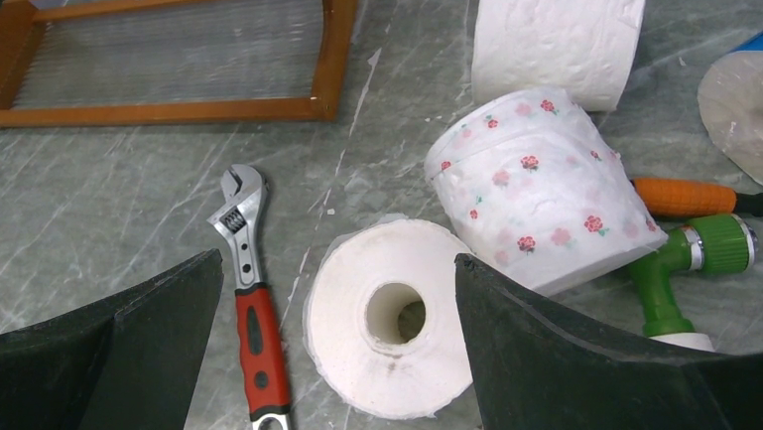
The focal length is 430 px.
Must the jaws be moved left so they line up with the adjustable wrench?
yes
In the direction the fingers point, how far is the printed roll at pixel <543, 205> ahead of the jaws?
~7.6 centimetres
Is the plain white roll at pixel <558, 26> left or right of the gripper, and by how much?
right by 14.3 centimetres
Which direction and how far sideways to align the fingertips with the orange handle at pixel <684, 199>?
right by 23.4 centimetres
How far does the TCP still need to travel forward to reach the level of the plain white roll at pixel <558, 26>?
~19.4 centimetres
